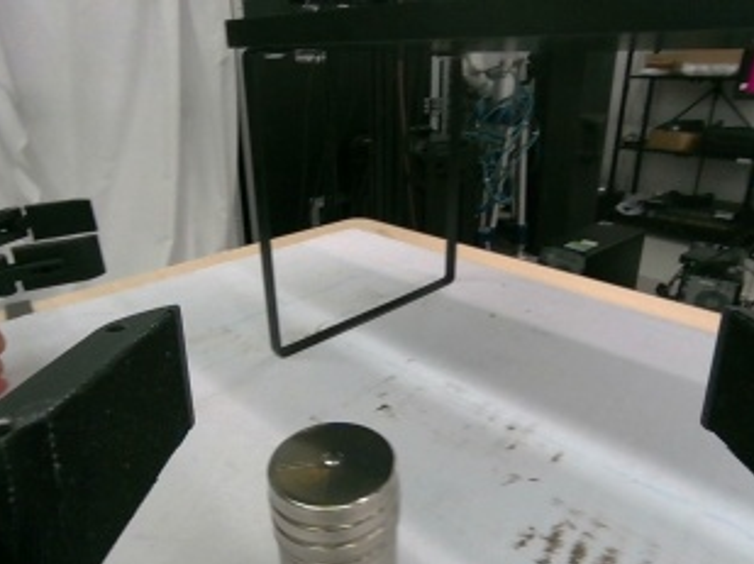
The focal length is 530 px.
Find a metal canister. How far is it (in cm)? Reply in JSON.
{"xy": [330, 465], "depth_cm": 16.2}
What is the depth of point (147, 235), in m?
1.656
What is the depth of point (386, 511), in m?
0.158
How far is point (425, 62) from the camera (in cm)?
238.8
